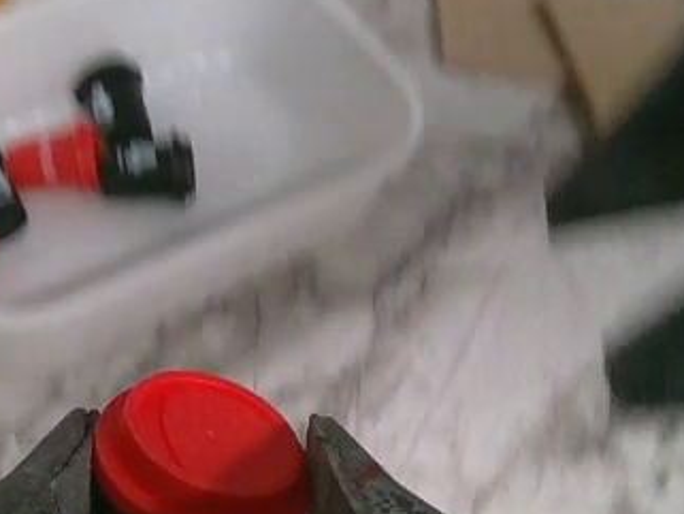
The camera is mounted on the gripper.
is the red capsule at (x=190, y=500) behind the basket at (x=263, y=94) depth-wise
No
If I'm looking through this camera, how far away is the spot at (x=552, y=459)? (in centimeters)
38.0 cm
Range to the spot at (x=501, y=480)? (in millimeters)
368 mm
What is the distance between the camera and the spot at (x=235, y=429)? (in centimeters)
13.3 cm
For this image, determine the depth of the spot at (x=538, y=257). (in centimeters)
45.0 cm
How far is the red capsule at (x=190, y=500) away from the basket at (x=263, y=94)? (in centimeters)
37.5 cm
